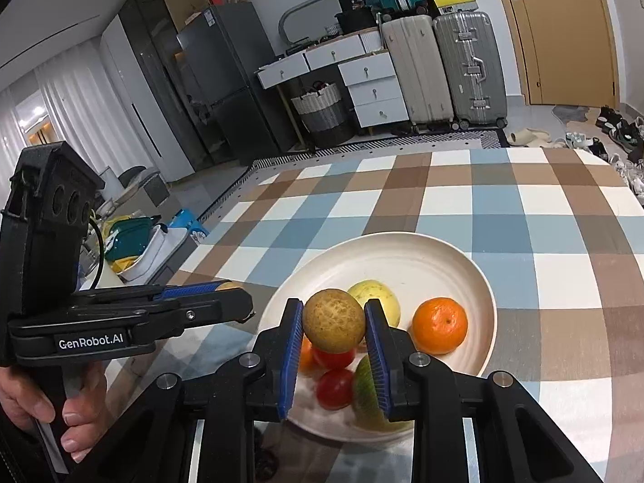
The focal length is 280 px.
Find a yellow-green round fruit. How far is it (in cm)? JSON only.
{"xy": [333, 319], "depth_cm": 11.2}
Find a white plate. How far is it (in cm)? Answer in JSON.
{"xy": [421, 268], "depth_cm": 25.0}
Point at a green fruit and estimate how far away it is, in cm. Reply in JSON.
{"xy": [370, 417], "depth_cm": 14.1}
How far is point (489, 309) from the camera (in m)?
0.178
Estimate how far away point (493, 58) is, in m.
1.106
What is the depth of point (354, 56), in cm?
145.6
